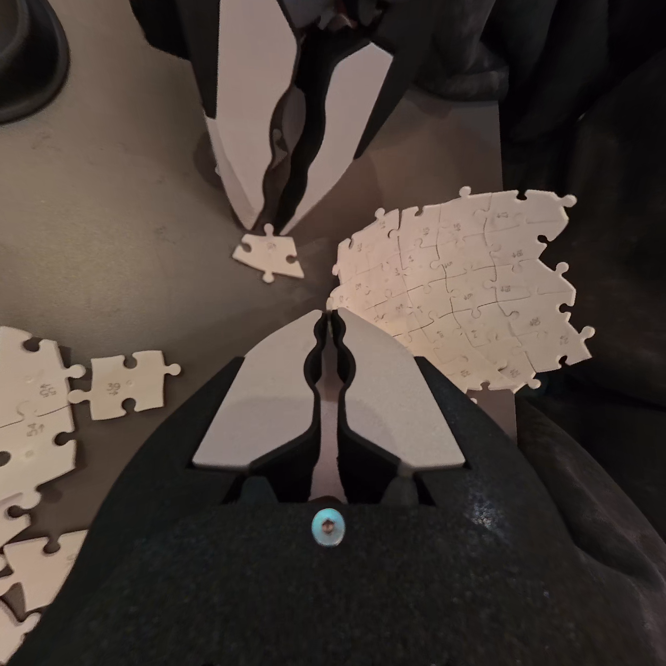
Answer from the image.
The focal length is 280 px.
Find the distance between the curved white puzzle shell at column 468, row 288 and the camera.
1) 372 mm
2) 770 mm
3) 180 mm
4) 87 mm
Answer: 3
What's the z-distance of the spot at column 276, row 364 from the camera?
1) 62 mm
2) 92 mm
Answer: 2
How far away from the viewer does the spot at column 573, row 462 sit?
1) 208 mm
2) 2180 mm
3) 456 mm
4) 997 mm
Answer: 1
